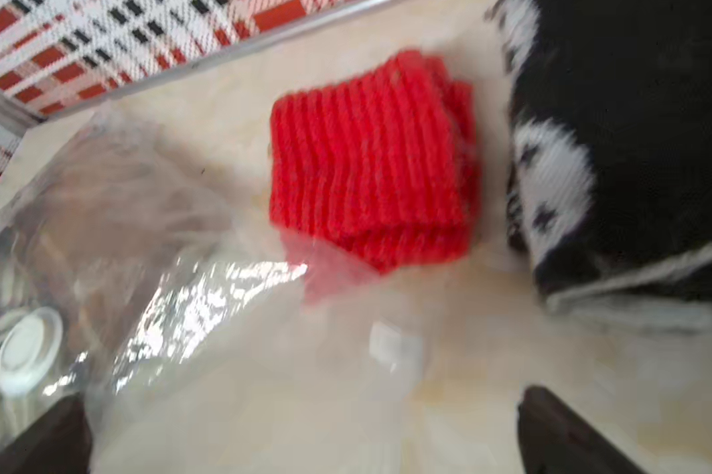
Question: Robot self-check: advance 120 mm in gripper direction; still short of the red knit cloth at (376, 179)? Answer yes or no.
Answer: Yes

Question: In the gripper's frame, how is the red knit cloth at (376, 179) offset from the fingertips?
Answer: 42 mm right, 23 mm down and 156 mm forward

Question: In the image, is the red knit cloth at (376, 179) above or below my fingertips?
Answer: Above

